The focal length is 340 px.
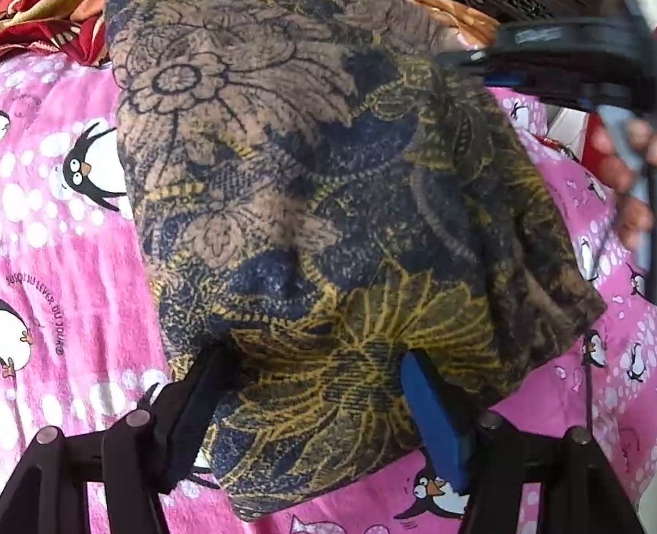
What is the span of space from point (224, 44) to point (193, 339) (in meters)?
0.117

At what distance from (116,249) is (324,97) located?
119 millimetres

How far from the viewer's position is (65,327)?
12.5 cm

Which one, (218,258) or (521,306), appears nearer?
(218,258)

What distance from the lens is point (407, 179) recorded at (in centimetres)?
11.9

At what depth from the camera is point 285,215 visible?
10.7 cm

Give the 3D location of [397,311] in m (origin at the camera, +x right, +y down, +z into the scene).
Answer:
(0.024, 0.015, 0.114)

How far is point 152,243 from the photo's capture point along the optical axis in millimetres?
105

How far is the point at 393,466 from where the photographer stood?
0.129 meters

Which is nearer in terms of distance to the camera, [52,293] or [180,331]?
[180,331]

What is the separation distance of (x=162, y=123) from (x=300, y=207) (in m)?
0.060

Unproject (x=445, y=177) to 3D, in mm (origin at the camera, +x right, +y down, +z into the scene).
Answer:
(47, -35, 123)

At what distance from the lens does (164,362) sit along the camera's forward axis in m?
0.135

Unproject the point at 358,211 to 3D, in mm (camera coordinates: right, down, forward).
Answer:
(10, -19, 115)

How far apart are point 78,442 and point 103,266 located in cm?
10.1

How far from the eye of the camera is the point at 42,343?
11.9 cm

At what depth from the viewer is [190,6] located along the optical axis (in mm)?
113

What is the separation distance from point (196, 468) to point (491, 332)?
132 mm

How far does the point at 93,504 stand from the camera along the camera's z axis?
90 mm

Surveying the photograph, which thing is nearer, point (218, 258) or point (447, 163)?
point (218, 258)

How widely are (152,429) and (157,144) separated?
0.093 metres
